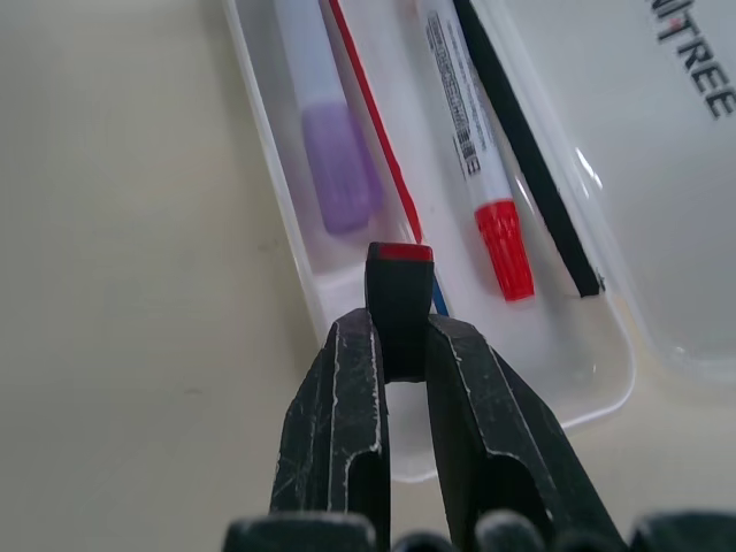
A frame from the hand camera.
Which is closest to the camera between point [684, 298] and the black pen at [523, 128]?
Point [684, 298]
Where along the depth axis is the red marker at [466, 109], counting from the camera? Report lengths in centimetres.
15.4cm
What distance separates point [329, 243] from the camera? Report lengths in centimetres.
14.9cm
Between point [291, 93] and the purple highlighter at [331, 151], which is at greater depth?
Point [291, 93]
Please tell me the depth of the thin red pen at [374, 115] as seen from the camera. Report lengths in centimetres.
15.4cm
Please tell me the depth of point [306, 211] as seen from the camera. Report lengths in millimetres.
152mm
